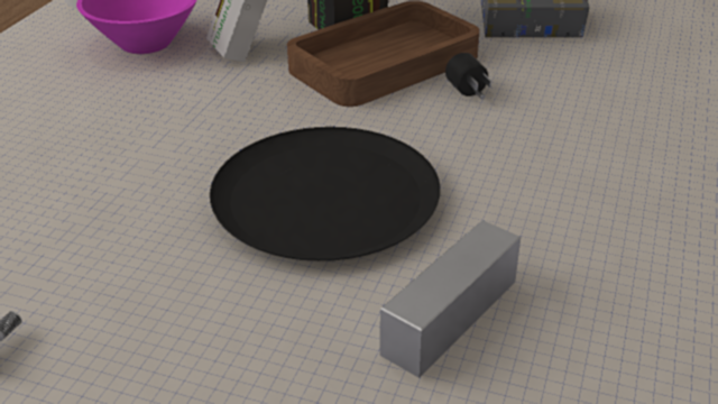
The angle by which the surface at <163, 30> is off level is 55 deg.
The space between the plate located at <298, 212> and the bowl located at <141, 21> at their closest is 18.2 cm.
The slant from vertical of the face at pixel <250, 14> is 0 deg.
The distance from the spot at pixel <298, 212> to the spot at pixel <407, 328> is 16.5 cm.
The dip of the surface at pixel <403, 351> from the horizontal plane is 90 deg.
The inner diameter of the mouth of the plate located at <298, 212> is 16.1 cm.
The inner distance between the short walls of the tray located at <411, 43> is 14.6 cm.
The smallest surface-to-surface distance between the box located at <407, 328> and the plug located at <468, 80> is 20.5 cm.
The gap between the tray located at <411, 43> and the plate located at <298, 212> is 5.2 cm.
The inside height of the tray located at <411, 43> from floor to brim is 1.8 cm.
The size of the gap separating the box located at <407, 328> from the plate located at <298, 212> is 4.4 cm.
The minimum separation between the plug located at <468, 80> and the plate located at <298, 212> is 9.5 cm.
